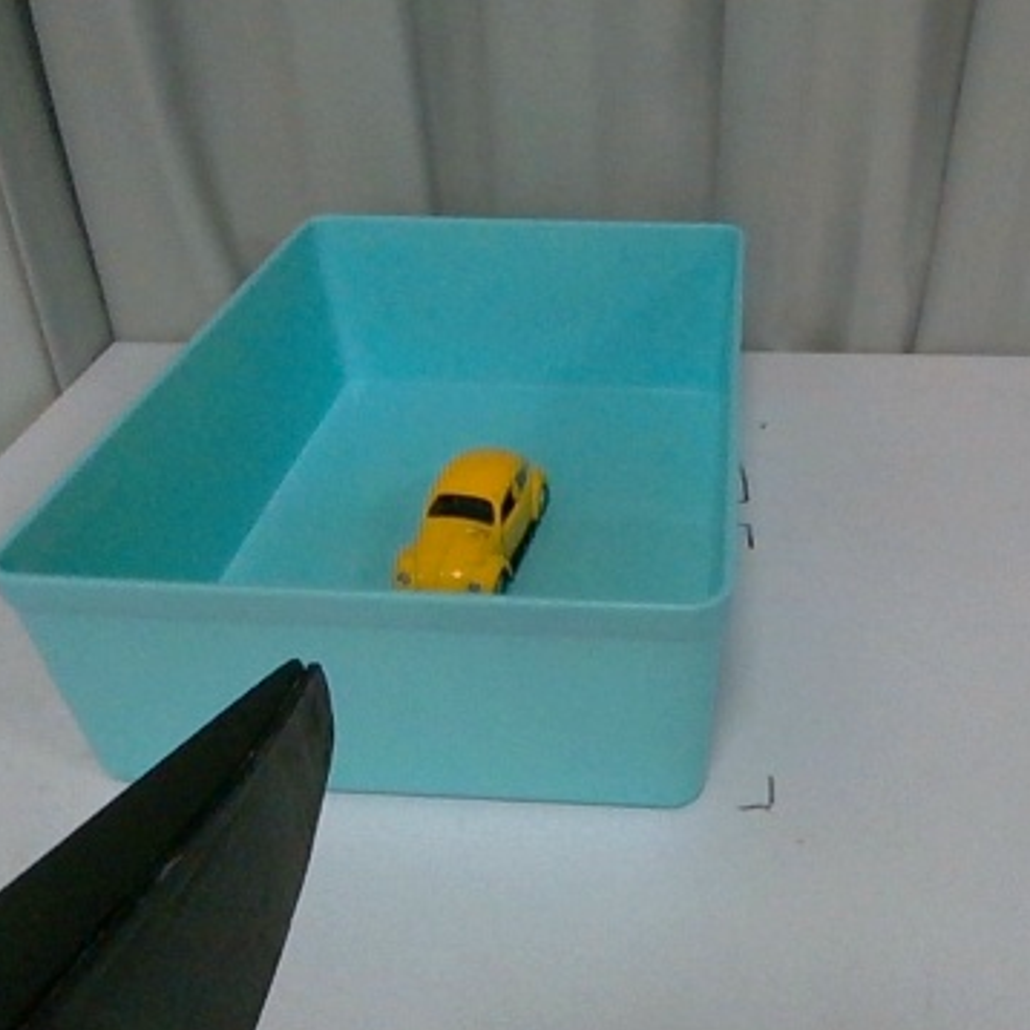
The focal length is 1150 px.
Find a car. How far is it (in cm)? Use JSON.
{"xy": [490, 496], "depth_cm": 48.3}
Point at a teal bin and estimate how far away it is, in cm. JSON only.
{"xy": [222, 539], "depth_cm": 50.3}
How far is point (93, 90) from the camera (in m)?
0.587
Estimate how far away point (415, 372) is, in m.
0.643
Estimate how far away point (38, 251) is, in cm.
61.7
